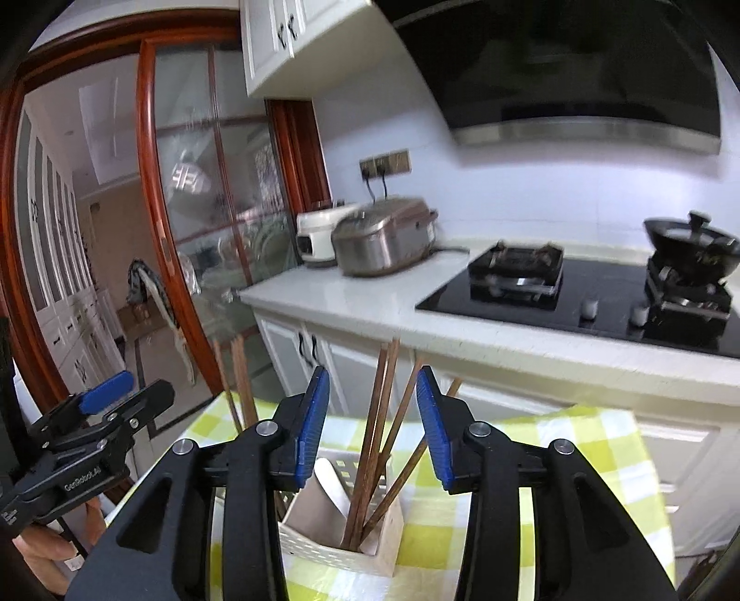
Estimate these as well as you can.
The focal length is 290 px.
Is point (448, 174) less than 1300 millimetres away from where the picture was taken?
Answer: yes
I need to know which of point (617, 289) and point (205, 470) is farther from the camera.
Answer: point (617, 289)
Who's farther from the camera here, point (487, 181) or point (510, 279)?
Answer: point (487, 181)
